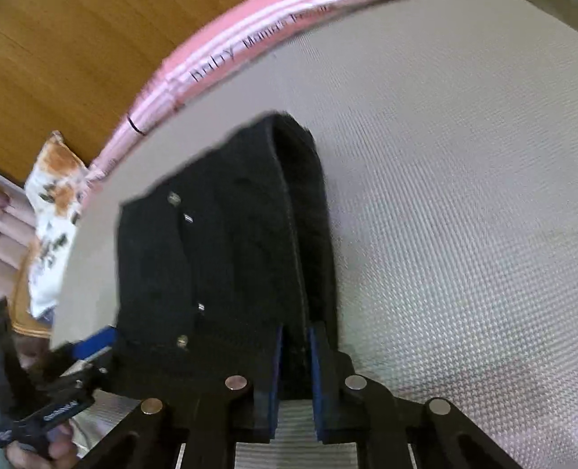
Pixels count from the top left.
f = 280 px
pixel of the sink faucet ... can't see any sink faucet
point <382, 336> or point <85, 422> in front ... point <382, 336>
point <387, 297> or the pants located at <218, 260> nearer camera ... point <387, 297>
